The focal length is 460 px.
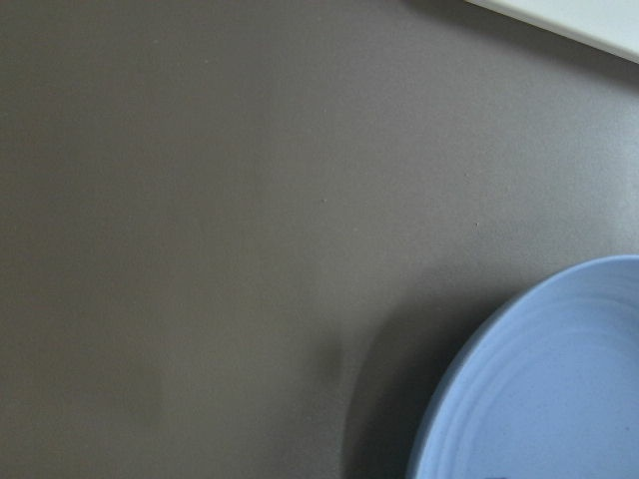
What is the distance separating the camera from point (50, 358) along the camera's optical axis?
164 millimetres

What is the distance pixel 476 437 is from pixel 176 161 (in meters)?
0.177

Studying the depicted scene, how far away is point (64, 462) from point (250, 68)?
6.41 inches

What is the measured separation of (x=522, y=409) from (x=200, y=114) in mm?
197

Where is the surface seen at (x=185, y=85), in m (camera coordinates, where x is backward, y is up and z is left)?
(-0.179, 0.061, 0.052)

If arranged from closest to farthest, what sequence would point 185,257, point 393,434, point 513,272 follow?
point 185,257, point 393,434, point 513,272

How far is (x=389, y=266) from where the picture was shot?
20.4 centimetres

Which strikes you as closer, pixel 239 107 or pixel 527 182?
pixel 239 107

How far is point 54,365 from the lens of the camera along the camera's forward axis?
0.164m

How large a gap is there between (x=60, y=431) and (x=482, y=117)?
0.219 metres

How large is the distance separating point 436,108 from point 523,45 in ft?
0.198

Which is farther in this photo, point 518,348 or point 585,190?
point 585,190

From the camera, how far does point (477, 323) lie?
218mm

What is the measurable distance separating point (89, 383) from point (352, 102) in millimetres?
152

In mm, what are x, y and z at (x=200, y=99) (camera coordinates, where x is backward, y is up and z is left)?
(-181, 56, 47)

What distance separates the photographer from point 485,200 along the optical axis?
0.220m

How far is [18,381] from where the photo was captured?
161 mm

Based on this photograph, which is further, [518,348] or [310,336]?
[518,348]

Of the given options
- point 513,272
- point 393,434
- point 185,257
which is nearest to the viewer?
point 185,257

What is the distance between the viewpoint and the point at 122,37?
17.3 cm

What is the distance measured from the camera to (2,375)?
0.159 m

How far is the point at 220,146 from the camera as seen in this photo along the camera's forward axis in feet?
0.599

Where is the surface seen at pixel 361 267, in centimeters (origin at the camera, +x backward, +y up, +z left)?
(-20.0, -1.1, -1.8)
